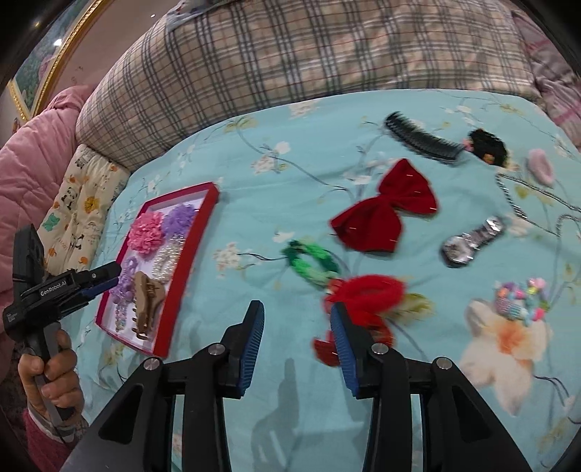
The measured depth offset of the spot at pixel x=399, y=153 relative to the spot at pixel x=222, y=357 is 7.4 inches.
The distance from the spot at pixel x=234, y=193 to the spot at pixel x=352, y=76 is 13.6 inches.
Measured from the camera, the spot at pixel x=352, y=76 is 13.8 inches away.
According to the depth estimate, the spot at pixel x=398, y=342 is 5.9 inches from the camera.
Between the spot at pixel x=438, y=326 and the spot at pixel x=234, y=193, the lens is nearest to the spot at pixel x=438, y=326.
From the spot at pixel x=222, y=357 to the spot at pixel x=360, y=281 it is 5.2 inches.
